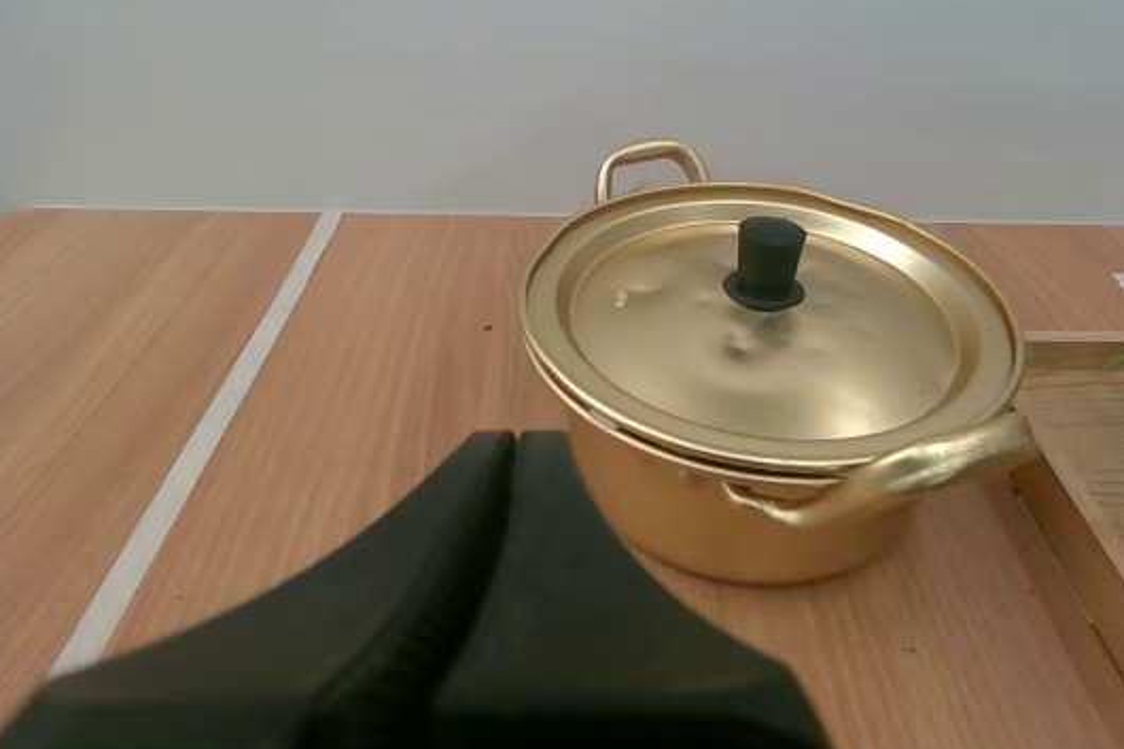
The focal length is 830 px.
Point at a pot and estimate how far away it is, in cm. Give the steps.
Position in the image: (775, 363)
Opposite edges: (521, 301), (1008, 468)
Size in pixels = √((1008 - 521)² + (468 - 301)²) = 515 px
Physical size ≈ 15.9 cm
Distance from the camera = focal length · physical size / size in pixels = 830 · 15.9 / 515 = 25.6 cm
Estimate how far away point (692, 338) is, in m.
0.267
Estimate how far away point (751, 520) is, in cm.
24.0
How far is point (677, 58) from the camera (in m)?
0.449
